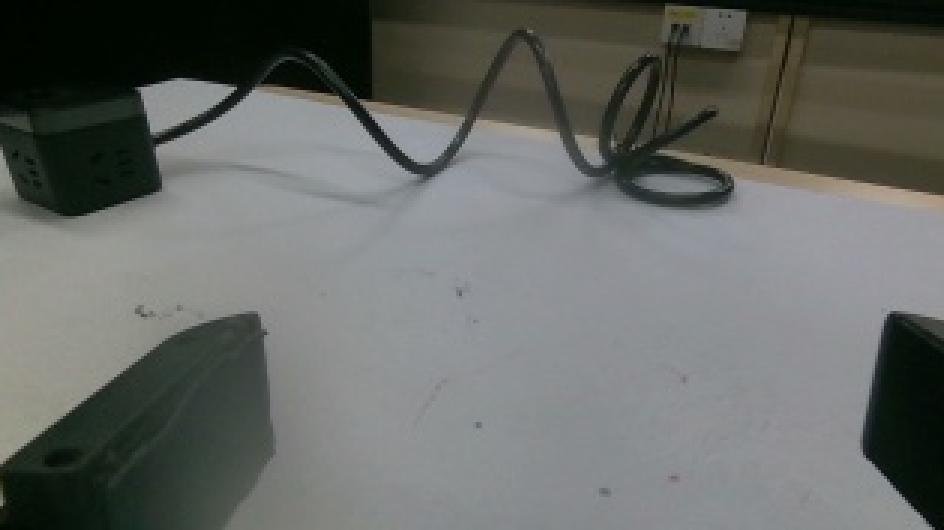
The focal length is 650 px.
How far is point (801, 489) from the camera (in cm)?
18.9
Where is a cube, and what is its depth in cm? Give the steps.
Position in the image: (76, 148)
Opposite edges: (10, 168), (149, 121)
Span in the image = √((149 − 10)² + (168 − 121)²) = 147 px
Real span ≈ 7.5 cm
Depth = focal length × real span ÷ span in the image = 650 × 7.5 ÷ 147 = 33.2 cm
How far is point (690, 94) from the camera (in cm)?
144.6
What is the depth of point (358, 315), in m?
0.267
